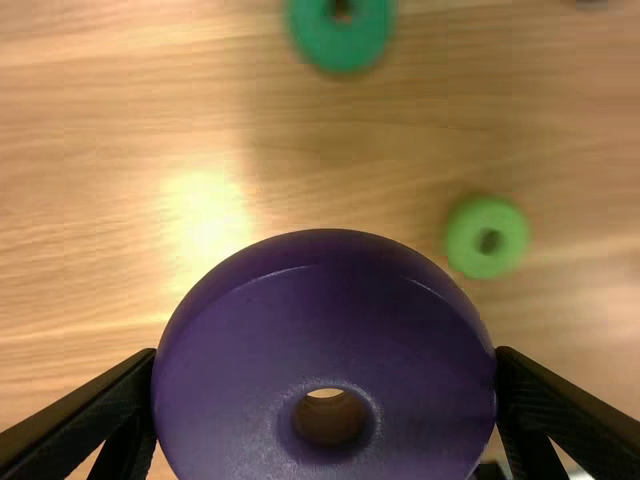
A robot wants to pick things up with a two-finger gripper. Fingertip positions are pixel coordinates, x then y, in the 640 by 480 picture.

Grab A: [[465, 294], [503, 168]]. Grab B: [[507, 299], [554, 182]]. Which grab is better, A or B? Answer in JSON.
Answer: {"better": "A", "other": "misses"}

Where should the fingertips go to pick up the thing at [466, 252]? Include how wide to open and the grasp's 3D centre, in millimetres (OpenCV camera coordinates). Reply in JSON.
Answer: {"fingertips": [[443, 279], [511, 185]], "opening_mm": 75, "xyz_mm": [101, -3, 256]}

